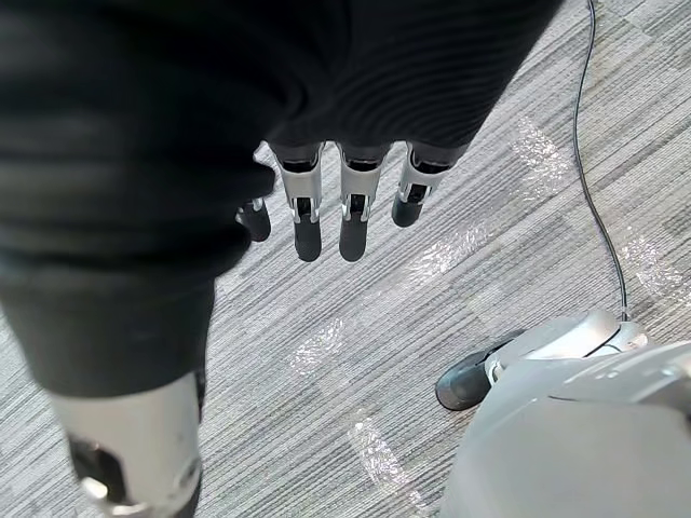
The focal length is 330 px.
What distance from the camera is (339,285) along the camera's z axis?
1.986 feet

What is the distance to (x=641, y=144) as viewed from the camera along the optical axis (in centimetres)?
50.2

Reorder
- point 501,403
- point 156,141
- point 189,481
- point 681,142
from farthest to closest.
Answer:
point 681,142 > point 501,403 > point 189,481 > point 156,141

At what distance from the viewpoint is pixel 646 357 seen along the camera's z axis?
170 millimetres

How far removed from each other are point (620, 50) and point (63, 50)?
2.613 ft

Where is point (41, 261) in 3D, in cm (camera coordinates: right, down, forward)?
(-4.0, -0.1, 4.4)

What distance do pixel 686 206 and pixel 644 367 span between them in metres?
0.494

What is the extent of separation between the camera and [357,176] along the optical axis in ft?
0.435

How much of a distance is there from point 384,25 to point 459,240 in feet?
1.812

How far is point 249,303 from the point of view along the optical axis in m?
0.659

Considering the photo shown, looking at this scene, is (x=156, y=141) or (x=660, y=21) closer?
(x=156, y=141)

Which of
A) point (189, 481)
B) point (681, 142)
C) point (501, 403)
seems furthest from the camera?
point (681, 142)

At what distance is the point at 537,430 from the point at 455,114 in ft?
0.562

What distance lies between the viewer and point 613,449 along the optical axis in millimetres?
140

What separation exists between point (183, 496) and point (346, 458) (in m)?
0.550

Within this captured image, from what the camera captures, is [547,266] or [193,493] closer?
[193,493]

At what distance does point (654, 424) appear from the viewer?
0.137m

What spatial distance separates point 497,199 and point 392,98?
564 mm

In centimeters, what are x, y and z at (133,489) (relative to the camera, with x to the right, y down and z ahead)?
(-4.0, 4.3, 6.4)

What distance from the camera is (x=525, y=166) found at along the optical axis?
21.55 inches

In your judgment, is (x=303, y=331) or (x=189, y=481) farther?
(x=303, y=331)

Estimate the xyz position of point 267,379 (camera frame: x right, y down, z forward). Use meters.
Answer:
(-0.132, 0.206, 0.618)

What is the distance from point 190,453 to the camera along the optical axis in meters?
0.071
